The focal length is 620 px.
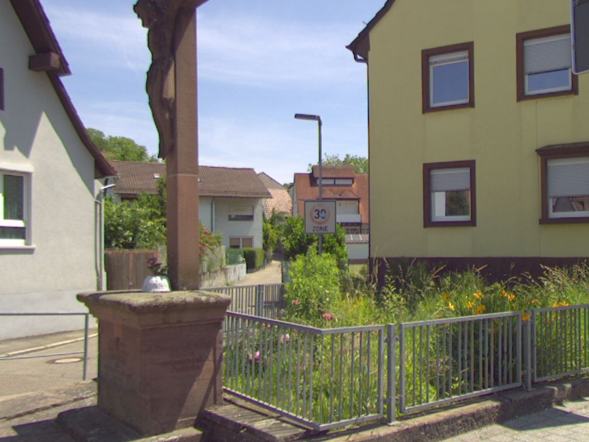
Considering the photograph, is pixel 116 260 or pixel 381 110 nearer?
pixel 381 110

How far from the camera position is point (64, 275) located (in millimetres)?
15812

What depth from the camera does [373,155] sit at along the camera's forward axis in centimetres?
1661

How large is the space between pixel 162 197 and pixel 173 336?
19773 mm

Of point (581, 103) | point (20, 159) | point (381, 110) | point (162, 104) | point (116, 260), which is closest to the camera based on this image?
point (162, 104)

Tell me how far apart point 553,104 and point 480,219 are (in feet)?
10.0

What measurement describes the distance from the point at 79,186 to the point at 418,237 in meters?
61.5

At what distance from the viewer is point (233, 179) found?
2355 inches

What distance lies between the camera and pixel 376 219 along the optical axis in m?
16.5

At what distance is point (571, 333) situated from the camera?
5960mm

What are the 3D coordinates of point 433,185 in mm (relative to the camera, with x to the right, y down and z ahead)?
(3609, -883, 15790)

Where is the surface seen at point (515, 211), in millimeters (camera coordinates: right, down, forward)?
(5298, -209, 14512)

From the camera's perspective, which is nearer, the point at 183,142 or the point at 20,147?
the point at 183,142

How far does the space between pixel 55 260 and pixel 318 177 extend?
64635 millimetres

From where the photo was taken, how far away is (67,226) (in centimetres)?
1599

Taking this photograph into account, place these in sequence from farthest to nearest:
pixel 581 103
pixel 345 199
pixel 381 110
1. pixel 345 199
2. pixel 381 110
3. pixel 581 103

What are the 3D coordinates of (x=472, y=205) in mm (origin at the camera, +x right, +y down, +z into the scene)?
(4458, -353, 15226)

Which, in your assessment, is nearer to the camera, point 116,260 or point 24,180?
point 24,180

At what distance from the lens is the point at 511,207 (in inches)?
573

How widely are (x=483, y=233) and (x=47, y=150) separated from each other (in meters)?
10.8

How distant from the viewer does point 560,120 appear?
45.9 feet

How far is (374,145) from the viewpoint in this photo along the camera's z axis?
16591 mm

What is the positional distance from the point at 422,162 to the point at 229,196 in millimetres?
44110
